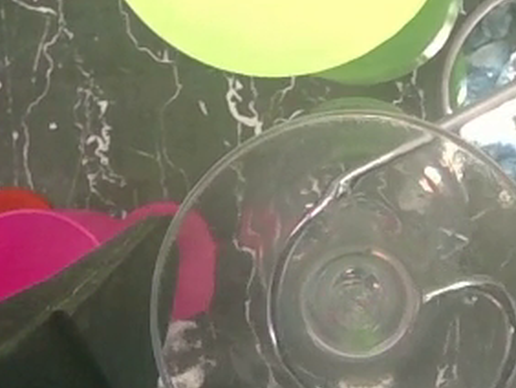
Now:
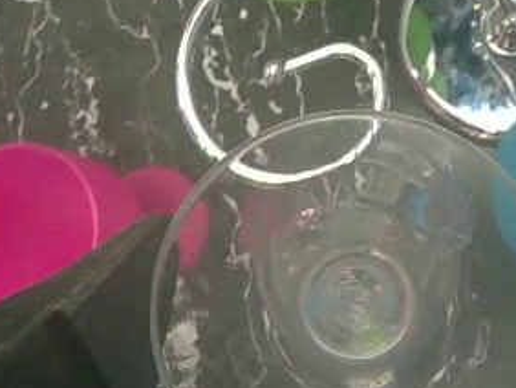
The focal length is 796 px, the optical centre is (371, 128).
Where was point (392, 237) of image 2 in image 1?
moved
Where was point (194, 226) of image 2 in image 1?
moved
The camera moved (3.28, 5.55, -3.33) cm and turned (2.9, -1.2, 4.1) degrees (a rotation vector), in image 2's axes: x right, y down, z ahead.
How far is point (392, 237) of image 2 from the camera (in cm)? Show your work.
Match in image 1: it moved, so can't triangulate
Depth by eye ≈ 13.3 cm
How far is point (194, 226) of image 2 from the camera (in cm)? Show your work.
Match in image 1: it moved, so can't triangulate
Depth by eye ≈ 13.4 cm
